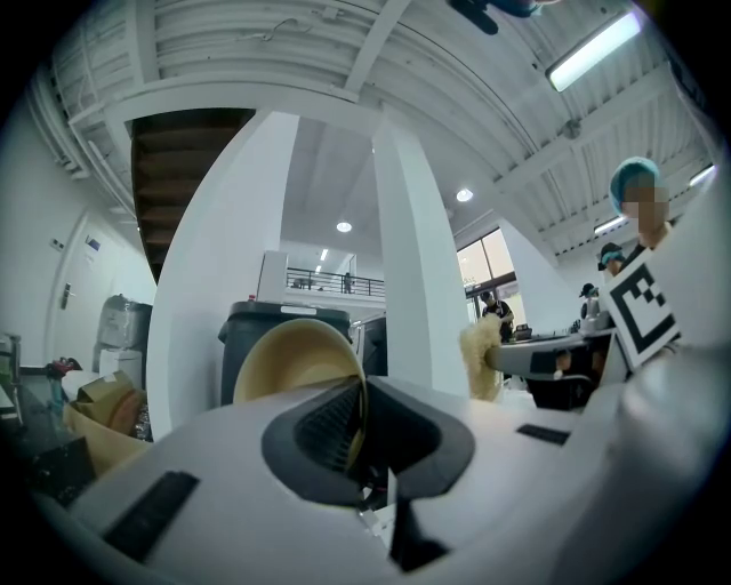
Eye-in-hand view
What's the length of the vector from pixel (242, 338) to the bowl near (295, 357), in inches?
Approximately 21.6 in.

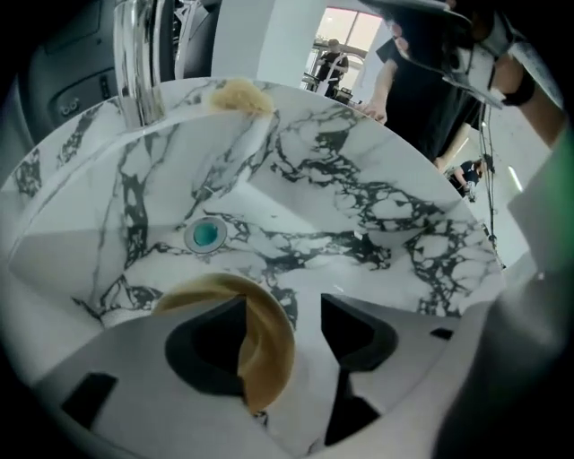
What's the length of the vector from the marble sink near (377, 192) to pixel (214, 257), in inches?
Approximately 9.7 in.

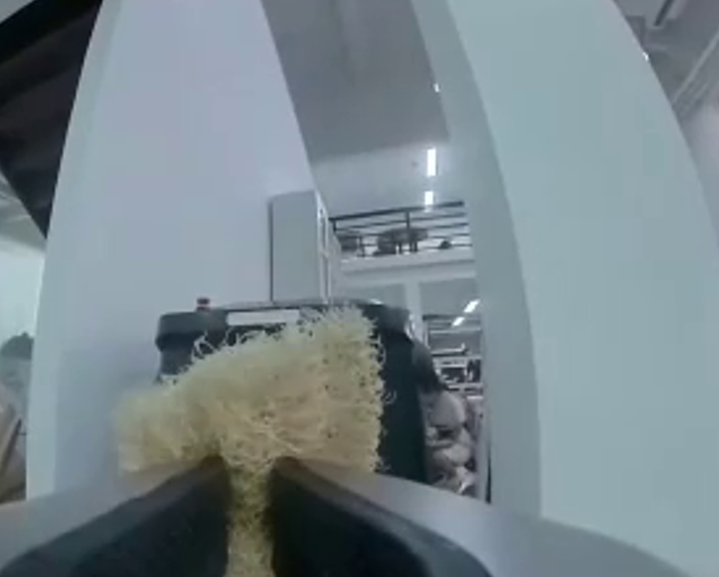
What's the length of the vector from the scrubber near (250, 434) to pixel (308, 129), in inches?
Approximately 222.5 in.

